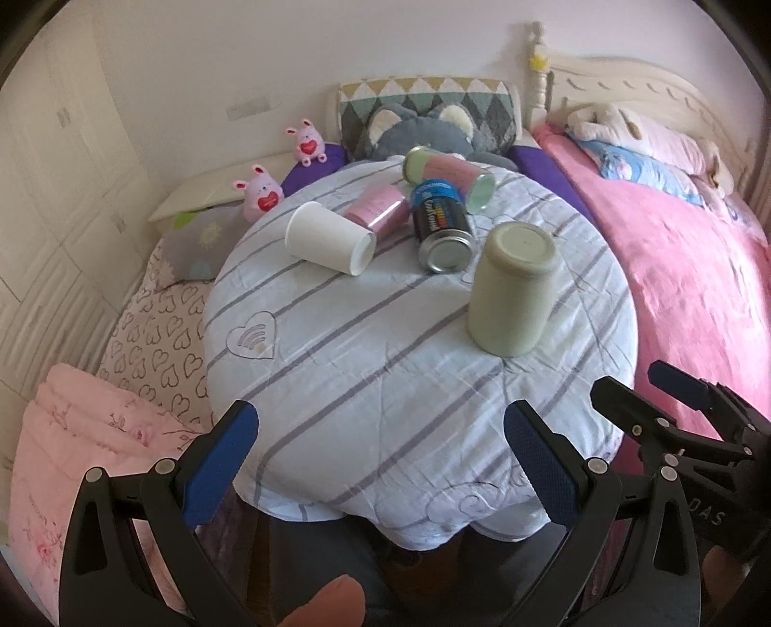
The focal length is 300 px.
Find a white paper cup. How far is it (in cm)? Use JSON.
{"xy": [319, 236], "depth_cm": 30.8}
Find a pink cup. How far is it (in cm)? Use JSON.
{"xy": [381, 210], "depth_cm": 33.4}
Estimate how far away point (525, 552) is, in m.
0.26
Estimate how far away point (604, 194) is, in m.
0.64
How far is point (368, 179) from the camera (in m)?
0.47
